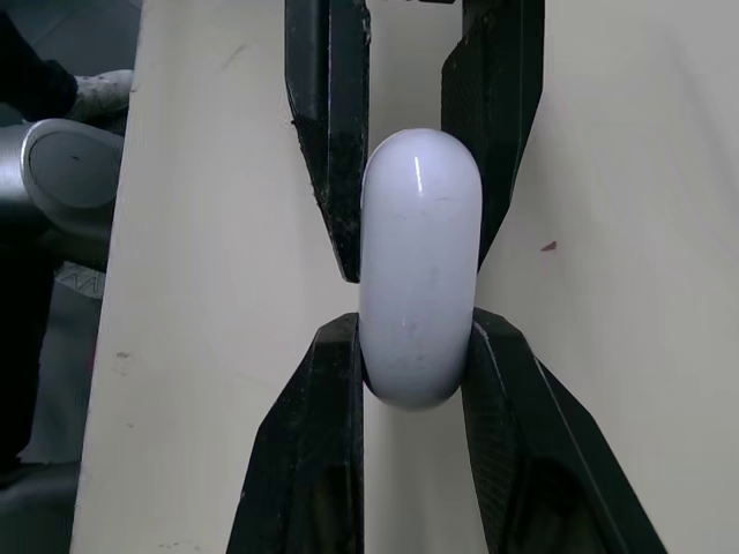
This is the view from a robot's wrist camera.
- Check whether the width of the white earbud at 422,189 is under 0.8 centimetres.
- Nope
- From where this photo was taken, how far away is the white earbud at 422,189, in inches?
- Around 2.9 inches.
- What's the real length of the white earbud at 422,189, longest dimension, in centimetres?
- Looks like 4.9 centimetres.
